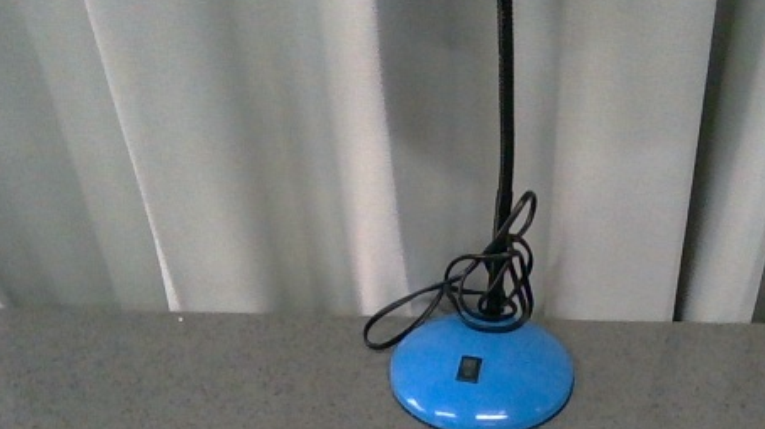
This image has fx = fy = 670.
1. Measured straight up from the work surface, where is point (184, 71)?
It's 8.2 in up.
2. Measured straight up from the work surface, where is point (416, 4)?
It's 10.0 in up.
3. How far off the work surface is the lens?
It's 12.7 in up.
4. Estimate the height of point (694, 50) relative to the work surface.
It's 9.1 in up.
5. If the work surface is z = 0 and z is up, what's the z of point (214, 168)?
Its height is 5.3 in.
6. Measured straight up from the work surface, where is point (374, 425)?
It's 0.0 in up.
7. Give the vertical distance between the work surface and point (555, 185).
Its height is 4.9 in.
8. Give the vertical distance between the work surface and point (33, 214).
Its height is 3.0 in.
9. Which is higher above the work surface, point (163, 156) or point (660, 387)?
It's point (163, 156).
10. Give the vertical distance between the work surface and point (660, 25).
It's 9.7 in up.
